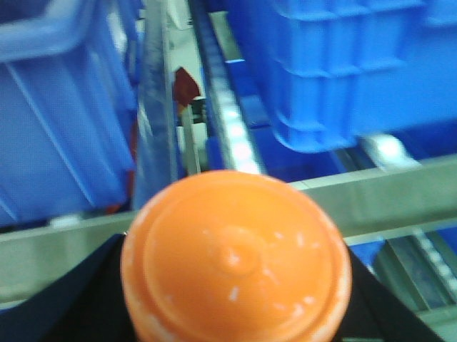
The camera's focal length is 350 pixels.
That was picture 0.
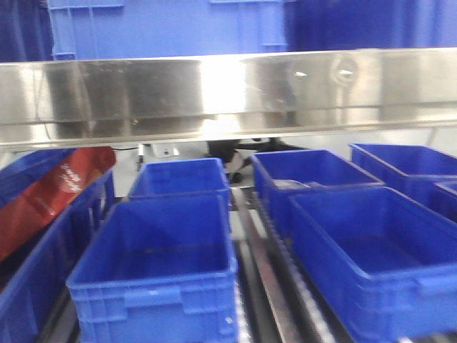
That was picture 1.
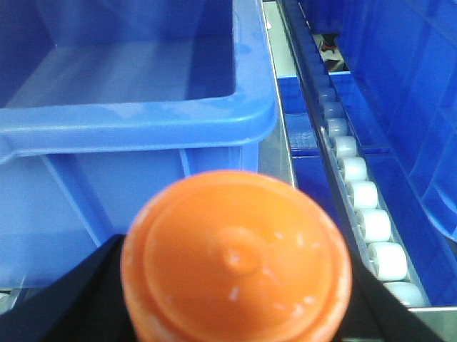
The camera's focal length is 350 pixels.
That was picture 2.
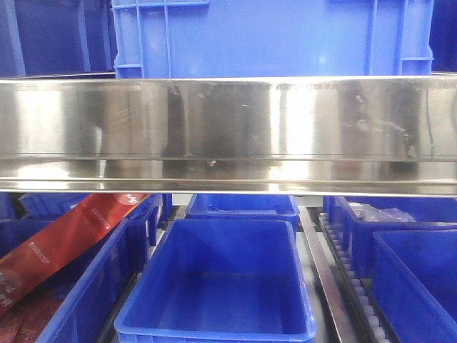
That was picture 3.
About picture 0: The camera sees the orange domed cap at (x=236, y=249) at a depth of 3.1 inches.
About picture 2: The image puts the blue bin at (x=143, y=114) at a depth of 6.2 inches.
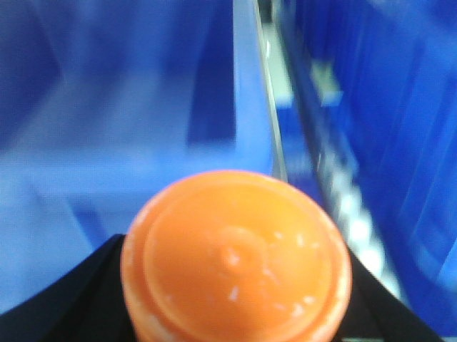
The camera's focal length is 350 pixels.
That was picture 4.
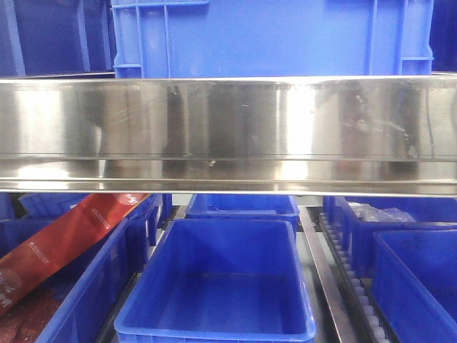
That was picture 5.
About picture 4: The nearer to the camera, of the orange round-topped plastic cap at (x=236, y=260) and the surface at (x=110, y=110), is the orange round-topped plastic cap at (x=236, y=260).
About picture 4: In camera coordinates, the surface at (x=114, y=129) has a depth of 18.9 inches.
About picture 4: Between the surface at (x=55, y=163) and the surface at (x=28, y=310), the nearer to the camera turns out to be the surface at (x=28, y=310).
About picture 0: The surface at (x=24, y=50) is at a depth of 8.2 inches.
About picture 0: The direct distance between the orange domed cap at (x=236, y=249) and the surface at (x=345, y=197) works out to 10.1 inches.
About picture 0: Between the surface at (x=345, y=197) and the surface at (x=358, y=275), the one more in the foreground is the surface at (x=358, y=275).
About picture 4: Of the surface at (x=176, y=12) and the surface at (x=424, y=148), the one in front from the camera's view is the surface at (x=424, y=148).
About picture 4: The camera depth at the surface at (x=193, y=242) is 3.2 inches.
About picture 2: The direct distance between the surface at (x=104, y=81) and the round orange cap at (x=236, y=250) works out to 18.1 inches.
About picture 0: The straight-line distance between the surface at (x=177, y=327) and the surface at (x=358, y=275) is 1.9 inches.
